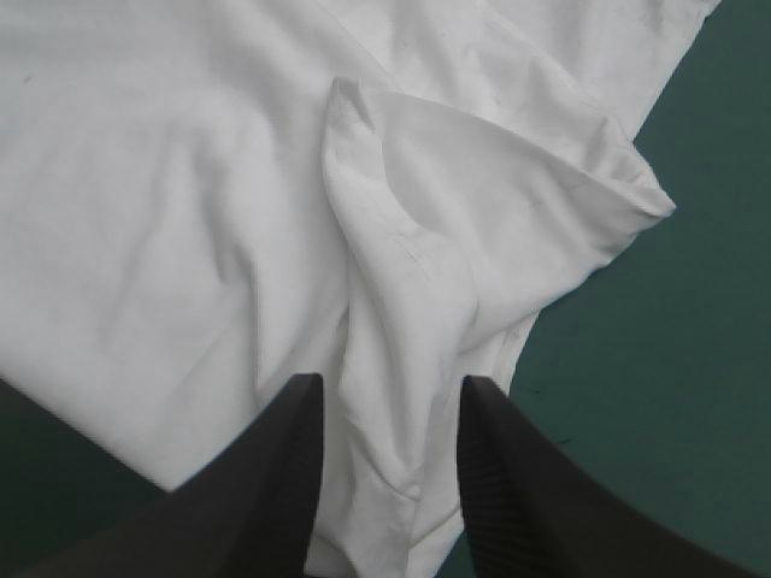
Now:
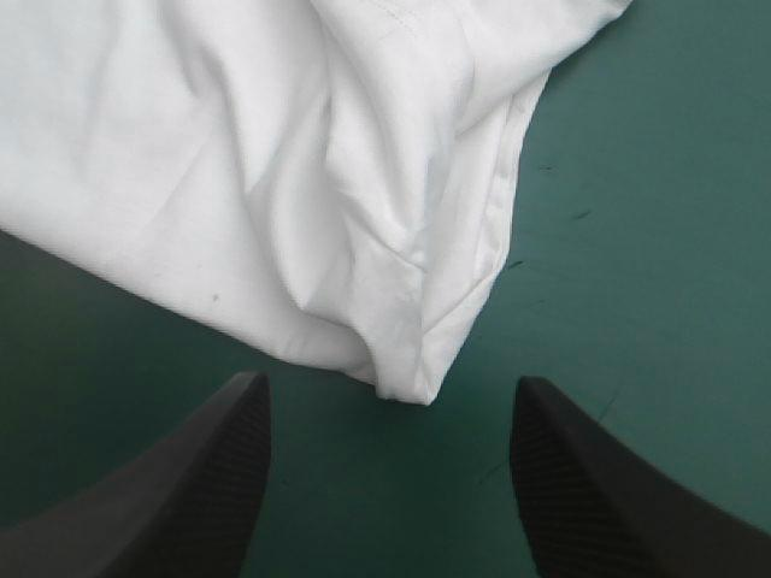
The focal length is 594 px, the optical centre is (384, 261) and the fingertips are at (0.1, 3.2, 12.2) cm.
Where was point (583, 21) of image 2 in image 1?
[575, 270]
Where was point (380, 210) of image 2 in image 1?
[383, 443]
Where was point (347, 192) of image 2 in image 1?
[355, 421]
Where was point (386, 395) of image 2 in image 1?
out of view
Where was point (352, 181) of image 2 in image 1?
[361, 412]
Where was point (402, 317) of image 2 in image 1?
[392, 545]
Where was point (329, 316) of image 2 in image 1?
[324, 535]
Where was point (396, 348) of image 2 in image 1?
[383, 574]
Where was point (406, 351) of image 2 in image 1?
[392, 575]
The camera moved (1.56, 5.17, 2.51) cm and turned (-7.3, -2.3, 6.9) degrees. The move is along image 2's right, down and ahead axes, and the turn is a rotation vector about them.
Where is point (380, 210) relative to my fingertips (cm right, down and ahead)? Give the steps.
In image 1: (383, 443)
Lens distortion: small
Corrected for the turn = (383, 443) rotated by (7.3, 2.3, -6.9) degrees = (423, 361)
Parallax in y = 361 - 210 = 151 px
Pixels from centre = 361 - 261 = 100 px
Depth = (focal length * move down - pixels from centre * move ahead) / parallax = (594 * 5.17 - 100 * 2.51) / 151 = (3070.98 - 251) / 151 = 2819.98 / 151 = 18.7 cm
Right of the camera = (x - centre x) * depth / focal length = (380 - 384) * 18.7 / 594 = -0.1 cm
Down from the camera = (y - centre y) * depth / focal length = (210 - 261) * 18.7 / 594 = -1.6 cm
From the fingertips = (right, down, depth) - fingertips = (-0.1, -1.6, 18.7) - (0.1, 3.2, 12.2) = (-0.2, -4.8, 6.5) cm
Would the fingertips close on that exact spot? no
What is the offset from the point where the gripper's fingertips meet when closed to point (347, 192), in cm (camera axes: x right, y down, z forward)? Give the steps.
In image 1: (355, 421)
Lens distortion: small
Corrected for the turn = (355, 421) rotated by (7.3, 2.3, -6.9) degrees = (394, 343)
Parallax in y = 343 - 192 = 151 px
Pixels from centre = 343 - 261 = 82 px
Depth = (focal length * move down - pixels from centre * move ahead) / parallax = (594 * 5.17 - 82 * 2.51) / 151 = (3070.98 - 205.82) / 151 = 2865.16 / 151 = 19.0 cm
Right of the camera = (x - centre x) * depth / focal length = (347 - 384) * 19.0 / 594 = -1.2 cm
Down from the camera = (y - centre y) * depth / focal length = (192 - 261) * 19.0 / 594 = -2.2 cm
From the fingertips = (right, down, depth) - fingertips = (-1.2, -2.2, 19.0) - (0.1, 3.2, 12.2) = (-1.3, -5.4, 6.8) cm
Would the fingertips close on that exact spot? no
